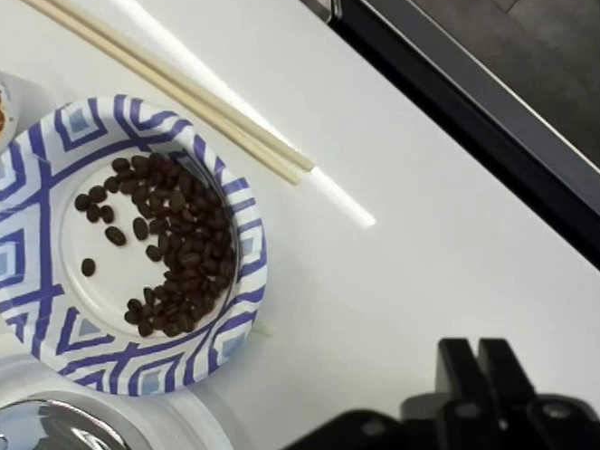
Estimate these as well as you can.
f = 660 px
<question>If the photo were mistakenly rotated 180 degrees and then flipped top-to-bottom, which side of centre would the patterned bowl at (58, 306) be on, left or right?
[1] left
[2] right</question>
<answer>2</answer>
<question>To group a napkin with the patterned bowl at (58, 306), which side of the photo, left or right, should it be placed on?
[1] left
[2] right</question>
<answer>1</answer>
